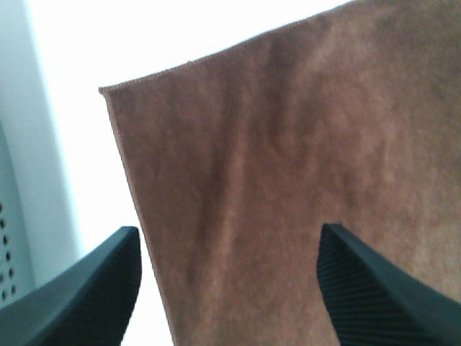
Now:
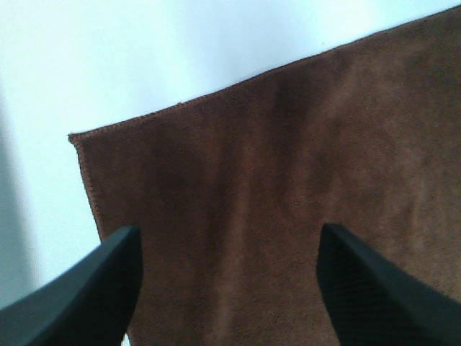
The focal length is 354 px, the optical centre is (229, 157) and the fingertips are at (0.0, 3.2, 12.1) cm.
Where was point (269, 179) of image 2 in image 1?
[264, 122]
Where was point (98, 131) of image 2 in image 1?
[122, 85]
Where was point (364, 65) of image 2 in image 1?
[342, 27]
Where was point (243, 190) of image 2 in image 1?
[242, 132]
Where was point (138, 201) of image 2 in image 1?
[156, 141]
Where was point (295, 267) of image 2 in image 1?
[286, 195]
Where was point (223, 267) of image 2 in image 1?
[226, 194]
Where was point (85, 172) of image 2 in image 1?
[113, 117]
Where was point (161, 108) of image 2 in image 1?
[174, 66]
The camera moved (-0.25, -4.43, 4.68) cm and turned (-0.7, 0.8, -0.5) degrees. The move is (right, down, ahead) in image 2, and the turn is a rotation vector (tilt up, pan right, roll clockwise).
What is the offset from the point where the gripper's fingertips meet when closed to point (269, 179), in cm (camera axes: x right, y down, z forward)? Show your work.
In image 1: (264, 122)
Lens distortion: small
With the camera's turn undone = (264, 122) rotated by (0.7, -0.8, 0.5) degrees = (259, 118)
Shift in y = 118 − 179 = -61 px
Pixels from centre = 118 − 157 = -39 px
Depth = (focal length × move down − pixels from centre × move ahead) / shift = (354 × (-4.43) − (-39) × 4.68) / (-61) = (-1568.22 − (-182.52)) / (-61) = -1385.7 / (-61) = 22.7 cm
Right of the camera = (x − centre x) × depth / focal length = (269 − 229) × 22.7 / 354 = 2.6 cm
Down from the camera = (y − centre y) × depth / focal length = (179 − 157) × 22.7 / 354 = 1.4 cm
Offset = (right, down, depth) − fingertips = (2.6, 1.4, 22.7) − (0.0, 3.2, 12.1) = (2.6, -1.8, 10.6) cm
Between the fingers? no
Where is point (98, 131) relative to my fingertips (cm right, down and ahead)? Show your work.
In image 1: (122, 85)
Lens distortion: small
With the camera's turn undone = (122, 85) rotated by (0.7, -0.8, 0.5) degrees = (117, 79)
Shift in y = 79 − 131 = -52 px
Pixels from centre = 79 − 157 = -78 px
Depth = (focal length × move down − pixels from centre × move ahead) / shift = (354 × (-4.43) − (-78) × 4.68) / (-52) = (-1568.22 − (-365.04)) / (-52) = -1203.18 / (-52) = 23.1 cm
Right of the camera = (x − centre x) × depth / focal length = (98 − 229) × 23.1 / 354 = -8.5 cm
Down from the camera = (y − centre y) × depth / focal length = (131 − 157) × 23.1 / 354 = -1.7 cm
Offset = (right, down, depth) − fingertips = (-8.5, -1.7, 23.1) − (0.0, 3.2, 12.1) = (-8.5, -4.9, 11.0) cm
Between the fingers? no
